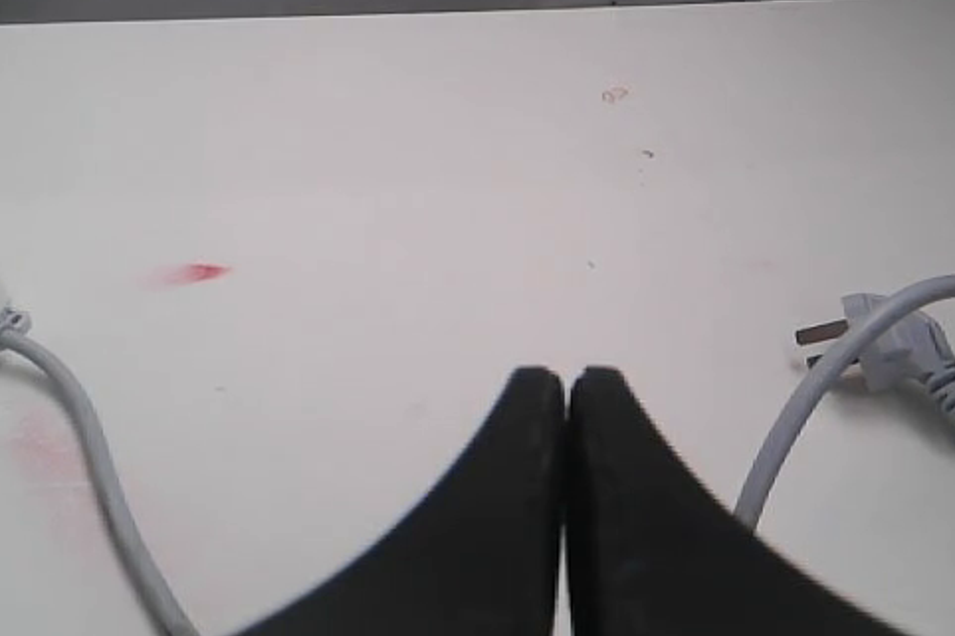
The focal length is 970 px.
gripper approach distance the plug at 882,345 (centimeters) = 20.1
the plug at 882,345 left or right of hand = right
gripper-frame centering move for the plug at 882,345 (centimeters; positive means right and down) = [11.5, 8.9]
